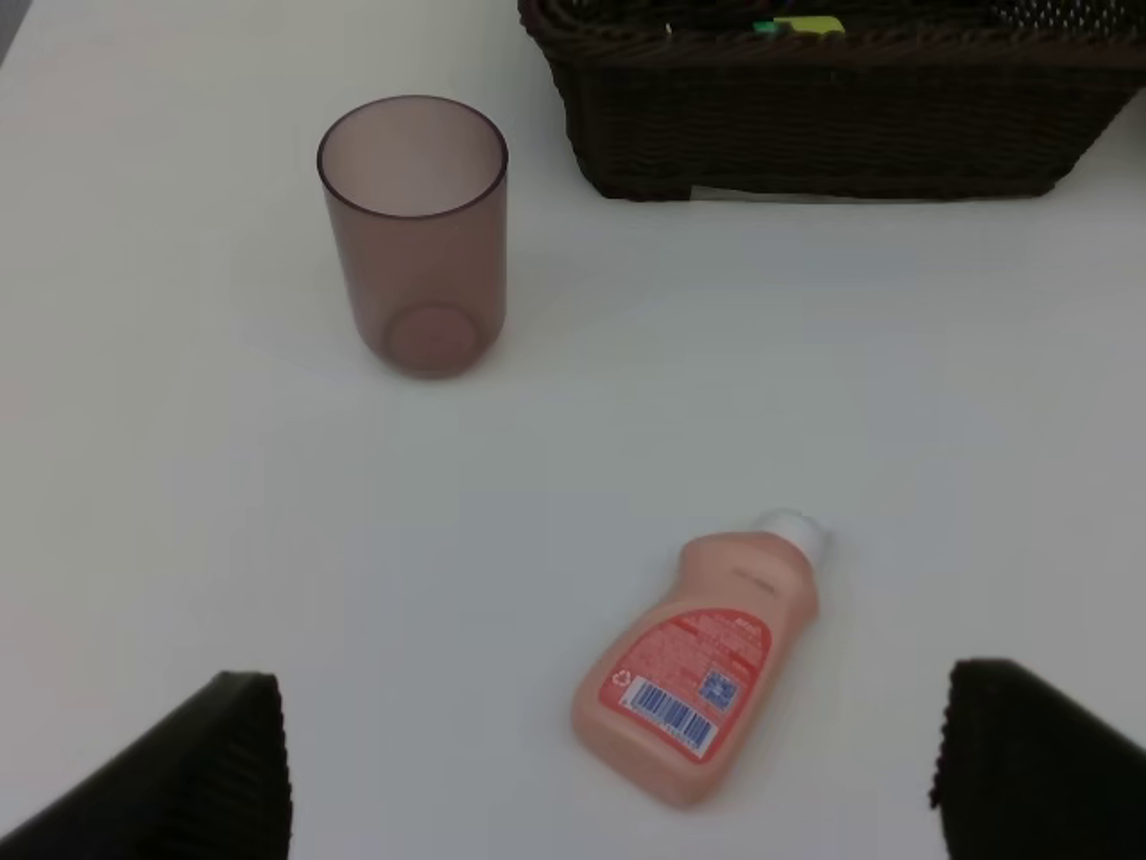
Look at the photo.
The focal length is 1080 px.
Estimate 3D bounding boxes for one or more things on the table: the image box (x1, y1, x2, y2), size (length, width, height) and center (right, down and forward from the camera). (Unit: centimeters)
1. pink plastic bottle: [573, 511, 827, 806], [11.3, 5.2, 3.3], [4.9, 7.5, 38.3] cm
2. translucent brown cup: [317, 97, 509, 376], [6.9, 6.8, 10.0], [-6.0, -7.3, 44.0] cm

